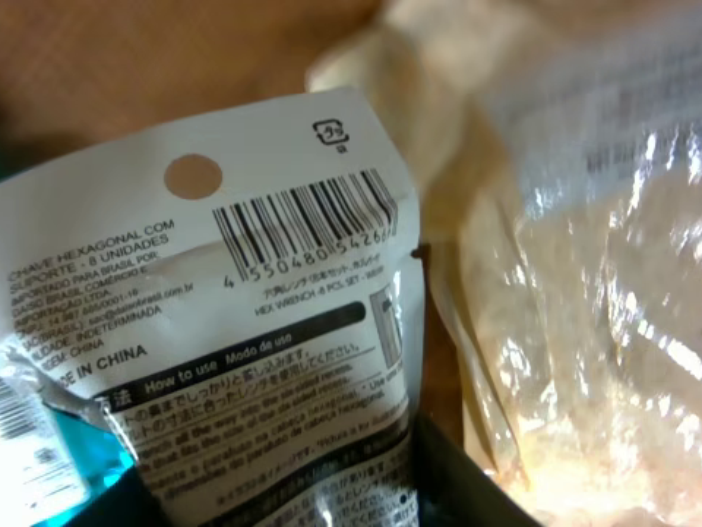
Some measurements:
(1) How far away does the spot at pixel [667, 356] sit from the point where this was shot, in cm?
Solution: 14.7 cm
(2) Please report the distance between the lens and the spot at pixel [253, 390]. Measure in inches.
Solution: 2.7 in
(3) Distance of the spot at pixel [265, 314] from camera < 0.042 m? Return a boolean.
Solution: False
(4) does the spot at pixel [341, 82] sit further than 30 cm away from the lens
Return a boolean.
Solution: False
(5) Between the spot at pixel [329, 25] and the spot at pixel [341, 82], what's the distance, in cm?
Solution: 1.7 cm
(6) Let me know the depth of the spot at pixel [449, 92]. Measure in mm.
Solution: 139 mm
